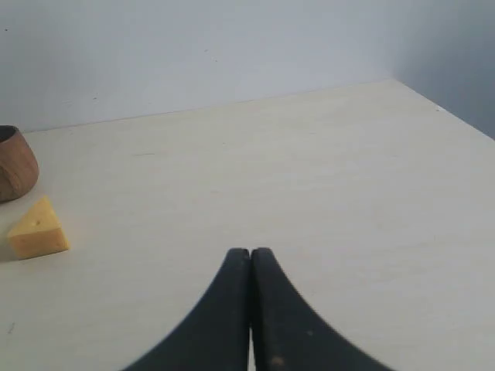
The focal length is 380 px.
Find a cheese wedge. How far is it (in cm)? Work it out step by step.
Position in the image: (37, 229)
Endpoints: (25, 213), (43, 255)
Size in the image = sqrt((43 - 25)^2 + (255 - 213)^2) = 46 px
Real size: about 4.7 cm
Distance from the camera = focal length * real size / size in the image = 380 * 4.7 / 46 = 38.8 cm
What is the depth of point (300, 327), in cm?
7.5
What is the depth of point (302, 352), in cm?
6.5
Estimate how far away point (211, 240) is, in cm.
38.8
